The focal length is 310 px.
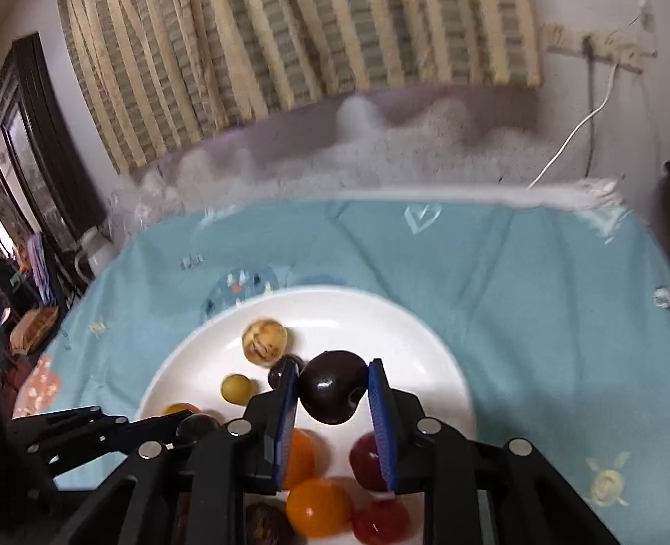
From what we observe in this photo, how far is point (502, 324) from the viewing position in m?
0.210

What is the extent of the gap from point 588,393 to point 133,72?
4.234 ft

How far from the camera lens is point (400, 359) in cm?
20.3

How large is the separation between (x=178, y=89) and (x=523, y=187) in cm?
86.6

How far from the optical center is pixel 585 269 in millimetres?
213

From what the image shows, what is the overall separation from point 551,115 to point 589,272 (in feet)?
2.176

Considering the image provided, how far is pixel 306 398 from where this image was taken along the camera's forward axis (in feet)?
0.368

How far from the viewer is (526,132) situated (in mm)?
649

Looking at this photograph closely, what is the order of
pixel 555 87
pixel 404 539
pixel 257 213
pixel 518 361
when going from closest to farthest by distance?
pixel 404 539 < pixel 518 361 < pixel 257 213 < pixel 555 87

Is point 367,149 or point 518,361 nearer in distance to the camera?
point 518,361

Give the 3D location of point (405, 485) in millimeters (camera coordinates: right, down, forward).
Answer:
(17, 52, 60)

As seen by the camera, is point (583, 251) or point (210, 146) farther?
point (210, 146)

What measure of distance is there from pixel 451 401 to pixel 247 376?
0.537 ft

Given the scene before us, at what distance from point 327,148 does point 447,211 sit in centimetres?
61.6

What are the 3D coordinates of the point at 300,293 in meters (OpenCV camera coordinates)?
(-0.030, 0.018, 0.261)

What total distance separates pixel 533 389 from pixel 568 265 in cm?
13.6

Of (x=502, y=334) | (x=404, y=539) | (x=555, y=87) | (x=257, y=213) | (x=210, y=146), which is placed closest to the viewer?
(x=404, y=539)

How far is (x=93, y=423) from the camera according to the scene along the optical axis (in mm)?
116

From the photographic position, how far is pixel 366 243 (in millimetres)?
337

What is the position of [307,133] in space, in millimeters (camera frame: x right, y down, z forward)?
(-82, -413, 841)

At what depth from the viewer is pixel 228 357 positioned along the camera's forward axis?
253 mm

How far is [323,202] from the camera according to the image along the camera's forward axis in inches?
16.72

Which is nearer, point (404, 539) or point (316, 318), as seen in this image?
point (404, 539)
